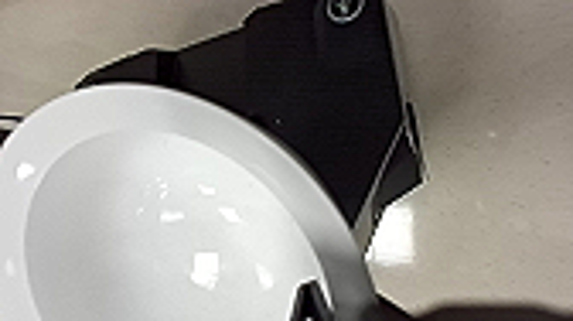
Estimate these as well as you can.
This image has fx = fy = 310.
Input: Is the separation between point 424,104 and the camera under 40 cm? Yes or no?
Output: no
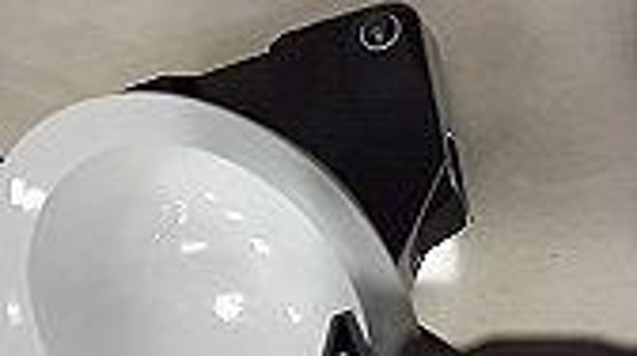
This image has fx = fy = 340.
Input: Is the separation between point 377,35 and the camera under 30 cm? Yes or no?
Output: no
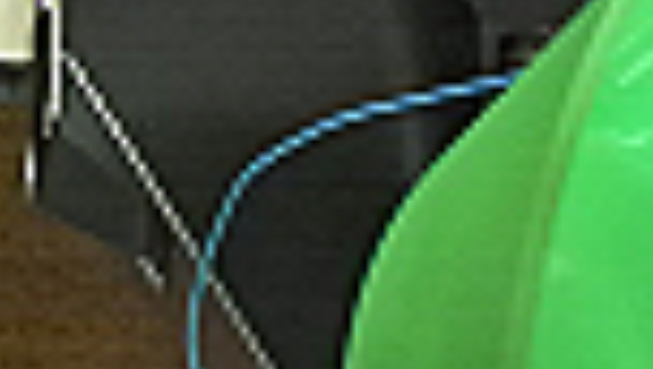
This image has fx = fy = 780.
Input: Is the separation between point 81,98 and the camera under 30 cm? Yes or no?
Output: no
